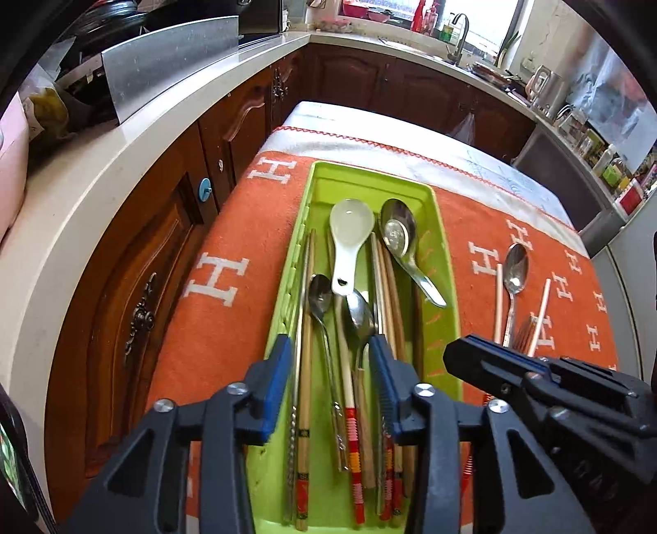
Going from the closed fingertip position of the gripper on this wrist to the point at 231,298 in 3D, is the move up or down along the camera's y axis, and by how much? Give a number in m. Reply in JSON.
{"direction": "up", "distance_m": 0.020}

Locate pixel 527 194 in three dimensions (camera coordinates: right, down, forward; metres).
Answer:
(0.405, -0.172, 0.371)

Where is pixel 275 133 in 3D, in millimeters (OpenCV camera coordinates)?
(-73, -208, 313)

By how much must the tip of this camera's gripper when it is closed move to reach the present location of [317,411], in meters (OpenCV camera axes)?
(-0.006, 0.053, 0.020)

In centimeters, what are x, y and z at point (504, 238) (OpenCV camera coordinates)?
(23.5, -5.3, 27.3)

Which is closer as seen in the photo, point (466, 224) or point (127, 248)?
point (127, 248)

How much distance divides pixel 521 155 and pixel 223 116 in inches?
50.91

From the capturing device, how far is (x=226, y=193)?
0.422 metres

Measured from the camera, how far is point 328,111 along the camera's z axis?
38.5 cm

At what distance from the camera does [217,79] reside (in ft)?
0.735

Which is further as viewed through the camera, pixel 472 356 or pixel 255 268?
pixel 255 268

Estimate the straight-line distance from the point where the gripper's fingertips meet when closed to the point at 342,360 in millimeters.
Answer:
45

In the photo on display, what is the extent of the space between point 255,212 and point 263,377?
0.604 ft

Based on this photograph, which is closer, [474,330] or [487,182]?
[474,330]

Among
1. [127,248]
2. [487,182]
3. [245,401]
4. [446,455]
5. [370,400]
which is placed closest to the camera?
[446,455]

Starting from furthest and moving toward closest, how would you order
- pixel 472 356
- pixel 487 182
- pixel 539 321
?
pixel 487 182
pixel 539 321
pixel 472 356

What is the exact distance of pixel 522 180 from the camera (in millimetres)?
405

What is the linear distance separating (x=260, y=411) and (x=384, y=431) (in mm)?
112

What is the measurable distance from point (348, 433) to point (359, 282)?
0.384 ft

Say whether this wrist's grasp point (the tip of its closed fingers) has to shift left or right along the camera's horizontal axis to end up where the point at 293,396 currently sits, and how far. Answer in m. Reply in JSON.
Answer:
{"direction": "left", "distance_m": 0.022}

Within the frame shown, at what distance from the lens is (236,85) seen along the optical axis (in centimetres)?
28.1

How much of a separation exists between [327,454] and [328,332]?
0.088 meters

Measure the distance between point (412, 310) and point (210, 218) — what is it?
34.2 cm

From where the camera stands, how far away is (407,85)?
773mm

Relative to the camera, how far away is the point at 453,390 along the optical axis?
13.0 centimetres

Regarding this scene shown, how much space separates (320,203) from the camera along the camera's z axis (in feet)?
0.802

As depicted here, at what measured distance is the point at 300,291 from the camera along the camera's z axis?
185 millimetres
